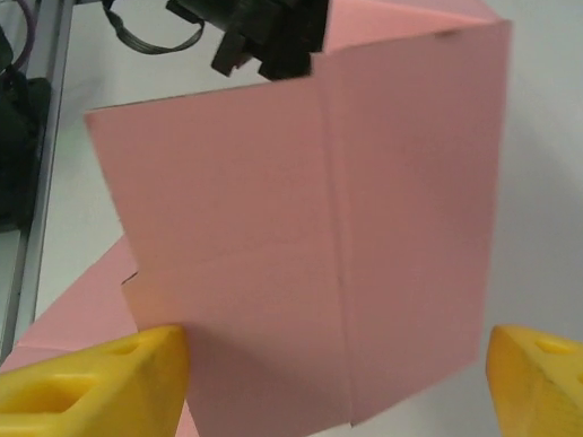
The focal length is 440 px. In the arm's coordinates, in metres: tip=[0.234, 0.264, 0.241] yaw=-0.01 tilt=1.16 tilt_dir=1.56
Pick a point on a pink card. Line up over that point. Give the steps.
Pink card: at (316, 255)
Where the gripper would land: (341, 377)
Offset right in the picture ≈ -0.005 m
Offset up in the picture ≈ 0.016 m
Picture right, in the arm's axes = (cos(yaw), sin(yaw)) = (cos(-0.01), sin(-0.01)) = (1.000, -0.010)
Picture up, in the arm's axes = (-sin(yaw), cos(yaw)) = (0.010, 1.000)
Move = offset right × picture right + offset up × picture up = -0.005 × (1.000, -0.010) + 0.016 × (0.010, 1.000) = (-0.005, 0.016) m
Goal = tip + move = (0.234, 0.264) + (-0.005, 0.016) = (0.229, 0.280) m
Length of the move = √((-0.005)² + 0.016²) = 0.017 m
Already lined up (within 0.02 m)? 0.017 < 0.02, so yes
